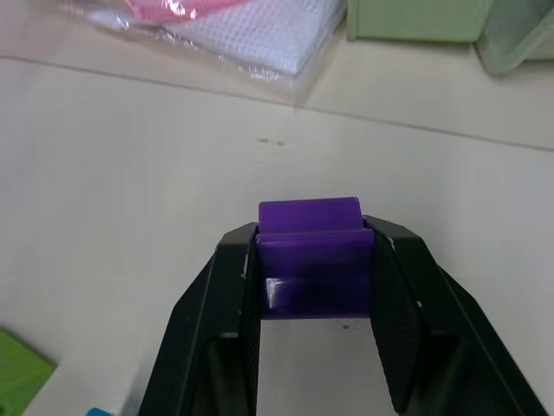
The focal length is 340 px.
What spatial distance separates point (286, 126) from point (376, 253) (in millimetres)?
97

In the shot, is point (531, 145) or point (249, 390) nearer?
point (249, 390)

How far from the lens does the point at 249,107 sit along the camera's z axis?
0.169 m

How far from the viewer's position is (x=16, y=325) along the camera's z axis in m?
0.115

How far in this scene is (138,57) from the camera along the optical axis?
0.632 ft

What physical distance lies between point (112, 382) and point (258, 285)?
65mm

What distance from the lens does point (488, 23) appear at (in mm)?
171

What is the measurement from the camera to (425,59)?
7.14 inches

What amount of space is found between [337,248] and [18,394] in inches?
4.10

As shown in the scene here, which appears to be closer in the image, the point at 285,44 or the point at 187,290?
the point at 187,290

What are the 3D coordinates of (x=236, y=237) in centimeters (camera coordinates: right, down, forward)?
(-1.0, 0.8, 8.3)

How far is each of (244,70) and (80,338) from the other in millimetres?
145

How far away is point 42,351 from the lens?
0.362 feet

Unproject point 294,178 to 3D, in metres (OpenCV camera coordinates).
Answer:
(0.008, -0.012, 0.146)

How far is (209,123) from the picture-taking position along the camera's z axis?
0.164 metres

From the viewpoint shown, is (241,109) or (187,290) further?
(241,109)

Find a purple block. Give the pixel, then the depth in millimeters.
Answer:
(313, 264), 82 millimeters

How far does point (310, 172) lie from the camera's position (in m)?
0.147
